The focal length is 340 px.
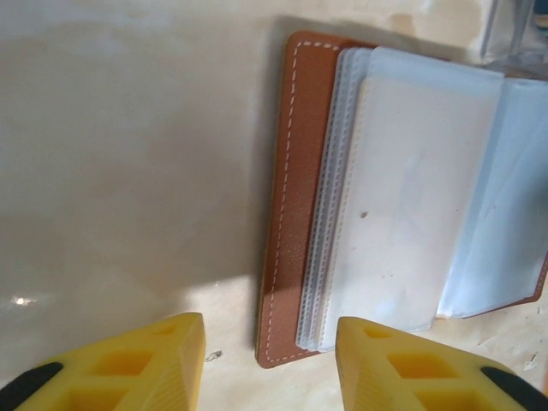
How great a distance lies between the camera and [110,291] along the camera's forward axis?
0.091 metres

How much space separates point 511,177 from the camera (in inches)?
5.10

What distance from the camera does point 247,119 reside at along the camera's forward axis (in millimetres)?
92

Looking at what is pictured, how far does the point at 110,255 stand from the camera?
0.088 m

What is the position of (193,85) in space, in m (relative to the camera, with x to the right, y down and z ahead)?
(-0.019, -0.031, 0.084)

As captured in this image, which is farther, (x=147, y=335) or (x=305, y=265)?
(x=305, y=265)

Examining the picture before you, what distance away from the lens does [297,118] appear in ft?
0.295

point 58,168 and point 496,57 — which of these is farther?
point 496,57

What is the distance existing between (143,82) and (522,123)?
0.428ft

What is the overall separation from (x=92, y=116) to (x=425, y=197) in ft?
0.333

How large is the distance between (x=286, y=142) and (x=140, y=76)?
0.129ft

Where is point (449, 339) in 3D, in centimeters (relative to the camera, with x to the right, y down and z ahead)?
(8.9, 6.5, 16.5)

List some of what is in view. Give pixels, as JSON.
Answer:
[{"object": "clear sleeves", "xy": [411, 197]}]

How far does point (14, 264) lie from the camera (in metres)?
0.080

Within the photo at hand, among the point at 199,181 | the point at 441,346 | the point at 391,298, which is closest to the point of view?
the point at 441,346

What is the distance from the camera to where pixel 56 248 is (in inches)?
3.25

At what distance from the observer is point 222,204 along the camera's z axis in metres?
0.097

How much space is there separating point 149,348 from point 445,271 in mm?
111
